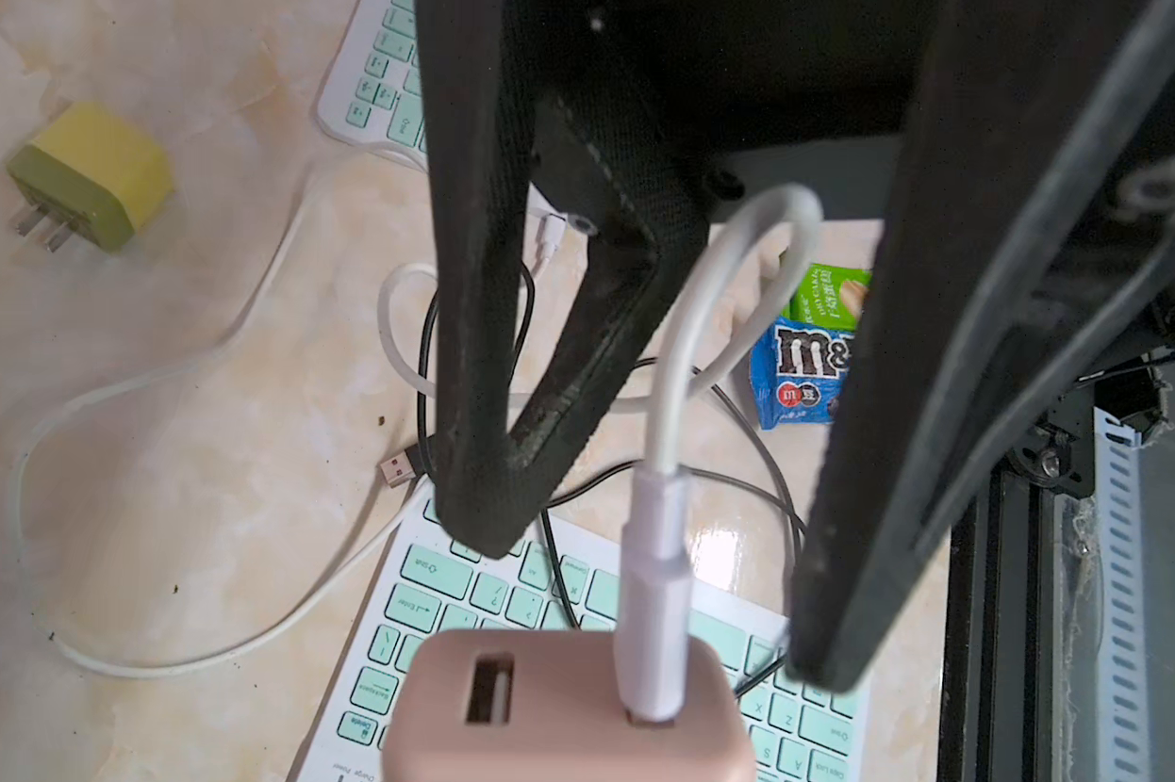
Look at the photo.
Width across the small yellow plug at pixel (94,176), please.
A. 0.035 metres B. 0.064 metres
B. 0.064 metres
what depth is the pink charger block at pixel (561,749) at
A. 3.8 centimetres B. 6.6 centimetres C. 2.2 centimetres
B. 6.6 centimetres
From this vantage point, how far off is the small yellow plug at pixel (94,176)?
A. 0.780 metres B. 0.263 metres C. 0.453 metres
B. 0.263 metres
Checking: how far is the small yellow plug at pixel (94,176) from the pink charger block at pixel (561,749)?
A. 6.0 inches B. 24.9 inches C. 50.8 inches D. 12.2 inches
D. 12.2 inches
